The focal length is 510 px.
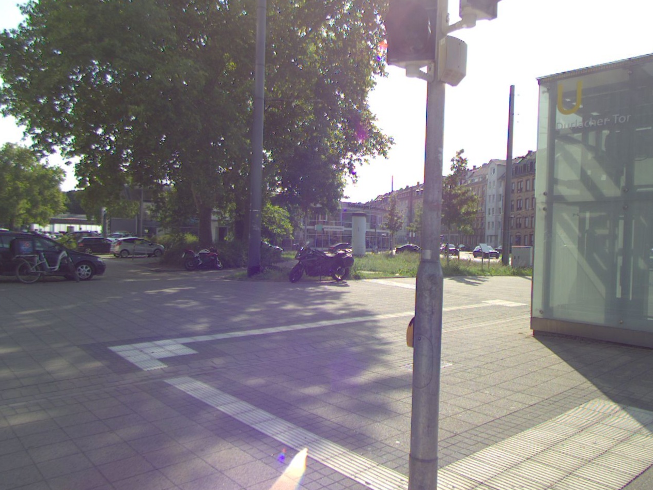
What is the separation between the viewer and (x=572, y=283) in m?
8.24

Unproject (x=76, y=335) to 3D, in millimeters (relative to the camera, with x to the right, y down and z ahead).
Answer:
(-3568, 1240, 7353)

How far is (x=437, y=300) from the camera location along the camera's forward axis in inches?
499

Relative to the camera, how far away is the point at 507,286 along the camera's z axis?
55.6ft

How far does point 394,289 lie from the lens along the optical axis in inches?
566

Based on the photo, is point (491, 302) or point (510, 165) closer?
point (491, 302)

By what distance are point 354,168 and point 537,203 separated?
25.5m

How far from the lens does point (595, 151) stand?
798 cm

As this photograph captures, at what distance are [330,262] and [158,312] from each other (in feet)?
24.7

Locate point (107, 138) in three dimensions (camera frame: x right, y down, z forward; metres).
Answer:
(-10.01, -4.68, 23.51)

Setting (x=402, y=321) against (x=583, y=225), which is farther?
(x=402, y=321)

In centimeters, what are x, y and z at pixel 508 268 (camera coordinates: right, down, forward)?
(875, 109, 2463)

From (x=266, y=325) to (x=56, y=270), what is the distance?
9.50 metres

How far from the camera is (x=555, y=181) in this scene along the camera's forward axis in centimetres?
844

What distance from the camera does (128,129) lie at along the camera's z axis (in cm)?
1833

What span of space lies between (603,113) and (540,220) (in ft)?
6.06

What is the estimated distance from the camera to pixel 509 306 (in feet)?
39.4

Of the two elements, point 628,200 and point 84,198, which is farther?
point 84,198

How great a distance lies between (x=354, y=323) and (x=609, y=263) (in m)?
4.17

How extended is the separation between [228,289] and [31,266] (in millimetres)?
6057

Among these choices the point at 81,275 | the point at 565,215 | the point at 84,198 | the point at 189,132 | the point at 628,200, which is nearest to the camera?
the point at 628,200

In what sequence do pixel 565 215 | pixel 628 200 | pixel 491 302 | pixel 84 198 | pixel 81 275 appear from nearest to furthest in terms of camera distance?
pixel 628 200 < pixel 565 215 < pixel 491 302 < pixel 81 275 < pixel 84 198

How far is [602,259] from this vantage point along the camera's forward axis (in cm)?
791
